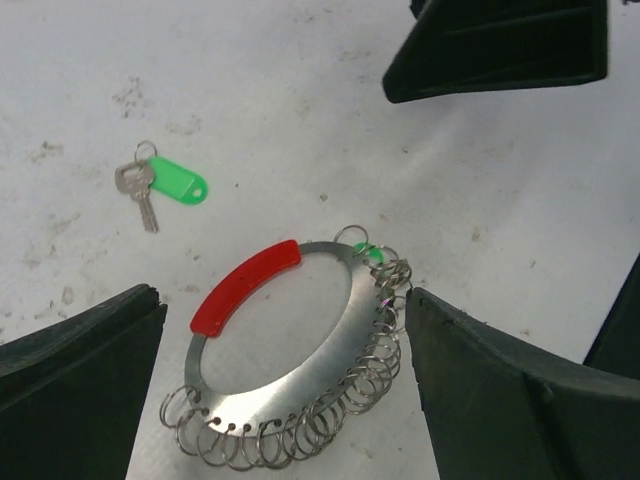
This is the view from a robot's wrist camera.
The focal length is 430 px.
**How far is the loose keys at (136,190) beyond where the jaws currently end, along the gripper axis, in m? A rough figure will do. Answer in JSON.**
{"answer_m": 0.12}

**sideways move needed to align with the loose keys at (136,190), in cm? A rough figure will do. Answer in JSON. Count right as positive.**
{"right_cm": -10}

